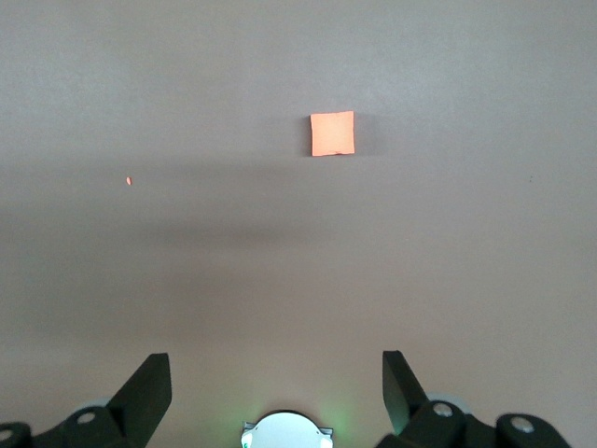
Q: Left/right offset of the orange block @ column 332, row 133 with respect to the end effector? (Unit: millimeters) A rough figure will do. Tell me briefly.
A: From here, 61 millimeters right.
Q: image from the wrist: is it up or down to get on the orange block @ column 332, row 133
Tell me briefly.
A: It has to go up to point at the orange block @ column 332, row 133.
